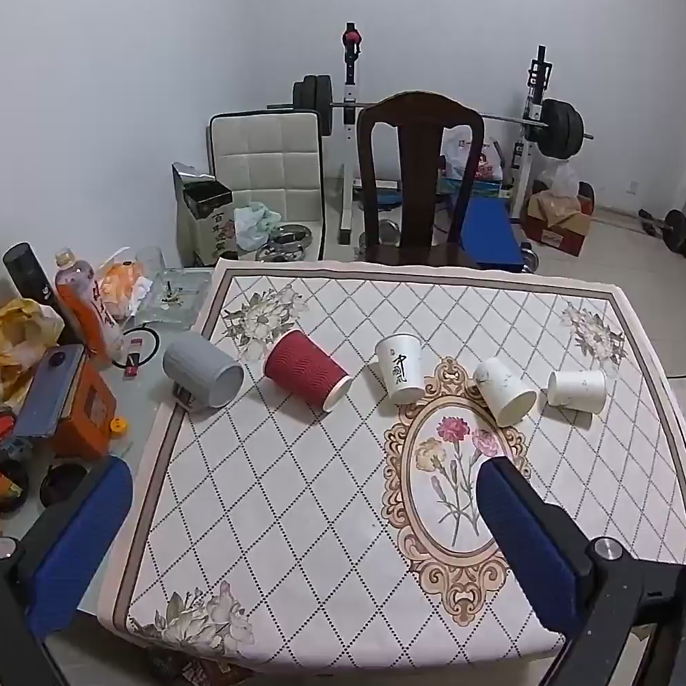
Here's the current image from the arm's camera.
**How far should the jaws open to grab the red ribbed paper cup seen at (302, 378)?**
79 mm

**What distance separates the orange box seen at (86, 411) from the red ribbed paper cup seen at (302, 378)?**
313 mm

**Please identify which of the dark wooden chair and the red ribbed paper cup seen at (302, 378) is nearest the camera.**
The red ribbed paper cup

**Roughly how long would you say the red ribbed paper cup seen at (302, 378) is?**
127 mm

**Depth check: which is nearer the camera, the grey mug or the patterned tablecloth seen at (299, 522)?**
The patterned tablecloth

**Estimate the distance between the camera and the white speckled cup seen at (504, 390).**
537 mm

